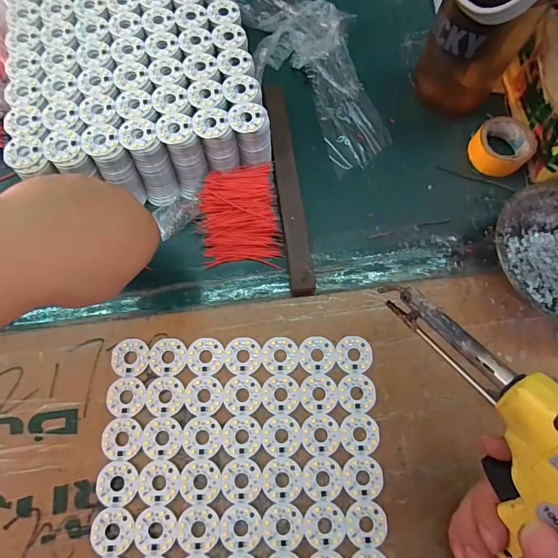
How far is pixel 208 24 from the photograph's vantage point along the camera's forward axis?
0.344 metres

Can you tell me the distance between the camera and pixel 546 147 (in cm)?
34.4

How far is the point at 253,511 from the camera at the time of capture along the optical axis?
27.0 centimetres

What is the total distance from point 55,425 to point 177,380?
0.098m

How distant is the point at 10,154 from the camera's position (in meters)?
0.297

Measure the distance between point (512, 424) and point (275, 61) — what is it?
395 mm

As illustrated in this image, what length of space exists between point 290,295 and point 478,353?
0.508 feet

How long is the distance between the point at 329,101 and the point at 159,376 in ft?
1.042

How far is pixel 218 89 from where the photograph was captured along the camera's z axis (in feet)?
1.052

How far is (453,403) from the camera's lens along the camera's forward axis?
0.298 meters

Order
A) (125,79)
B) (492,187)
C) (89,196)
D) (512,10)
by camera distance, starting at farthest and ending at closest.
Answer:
(492,187)
(125,79)
(512,10)
(89,196)

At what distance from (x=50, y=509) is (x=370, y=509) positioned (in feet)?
0.776

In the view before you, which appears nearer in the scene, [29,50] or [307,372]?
[307,372]

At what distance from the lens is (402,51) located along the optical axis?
41.2 centimetres

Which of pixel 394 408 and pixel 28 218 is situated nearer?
pixel 28 218

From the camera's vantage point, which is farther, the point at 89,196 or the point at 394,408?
the point at 394,408

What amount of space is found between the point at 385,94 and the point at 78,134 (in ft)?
0.998

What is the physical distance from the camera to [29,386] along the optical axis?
29.4 cm

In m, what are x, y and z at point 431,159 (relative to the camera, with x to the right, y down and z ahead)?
(0.154, -0.120, 0.369)

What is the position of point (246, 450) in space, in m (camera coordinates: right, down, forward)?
(-0.025, 0.132, 0.282)

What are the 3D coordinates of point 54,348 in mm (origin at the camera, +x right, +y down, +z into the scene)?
(-186, 57, 303)

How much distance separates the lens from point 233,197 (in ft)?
1.093

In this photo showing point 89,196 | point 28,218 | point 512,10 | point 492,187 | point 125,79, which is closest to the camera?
point 28,218
